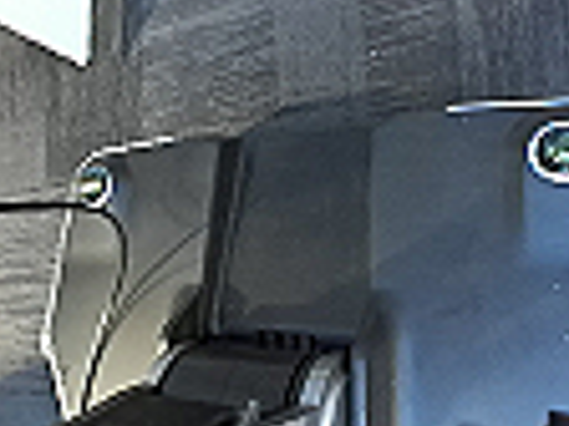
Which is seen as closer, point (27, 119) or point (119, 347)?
point (119, 347)

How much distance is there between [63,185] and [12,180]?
0.550ft

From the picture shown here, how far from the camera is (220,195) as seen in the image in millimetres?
494

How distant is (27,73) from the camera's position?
1.09 meters

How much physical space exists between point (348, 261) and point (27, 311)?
0.86m

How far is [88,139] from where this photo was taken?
3.278 ft

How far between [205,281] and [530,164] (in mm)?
341

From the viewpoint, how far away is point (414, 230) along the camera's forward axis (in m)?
0.40

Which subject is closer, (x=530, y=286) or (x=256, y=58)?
(x=530, y=286)

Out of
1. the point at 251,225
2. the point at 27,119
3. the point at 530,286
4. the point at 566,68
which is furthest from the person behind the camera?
the point at 27,119

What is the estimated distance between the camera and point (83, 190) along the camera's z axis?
1.932ft

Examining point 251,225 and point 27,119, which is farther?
point 27,119

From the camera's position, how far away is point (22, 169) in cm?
108.0

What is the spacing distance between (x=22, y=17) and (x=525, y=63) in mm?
886

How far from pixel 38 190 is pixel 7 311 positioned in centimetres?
27.7

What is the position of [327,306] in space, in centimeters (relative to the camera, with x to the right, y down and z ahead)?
(4.2, 9.0, 42.2)

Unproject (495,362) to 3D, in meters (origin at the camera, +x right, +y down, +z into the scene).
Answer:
(0.174, 0.124, 0.351)

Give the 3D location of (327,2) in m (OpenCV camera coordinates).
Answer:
(0.077, -0.369, 0.774)

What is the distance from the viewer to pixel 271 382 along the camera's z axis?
0.37 meters

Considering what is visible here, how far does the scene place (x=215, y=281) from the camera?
486 mm

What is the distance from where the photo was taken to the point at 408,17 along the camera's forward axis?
2.323ft

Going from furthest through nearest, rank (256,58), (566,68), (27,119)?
(27,119)
(256,58)
(566,68)

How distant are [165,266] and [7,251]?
0.72 metres
